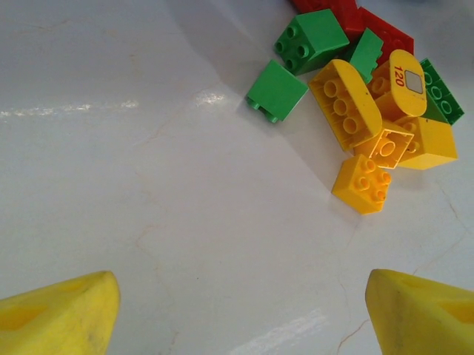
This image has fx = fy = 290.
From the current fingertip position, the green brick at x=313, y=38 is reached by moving 5.2 centimeters right, 7.2 centimeters up and 16.2 centimeters forward.
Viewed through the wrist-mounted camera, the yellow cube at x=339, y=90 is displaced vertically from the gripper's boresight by 3.6 centimeters up.
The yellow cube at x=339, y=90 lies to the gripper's right.
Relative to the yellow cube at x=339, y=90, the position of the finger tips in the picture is lower.
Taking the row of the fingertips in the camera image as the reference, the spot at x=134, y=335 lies below it.
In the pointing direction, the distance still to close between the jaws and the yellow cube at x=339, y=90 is 15.5 centimeters.
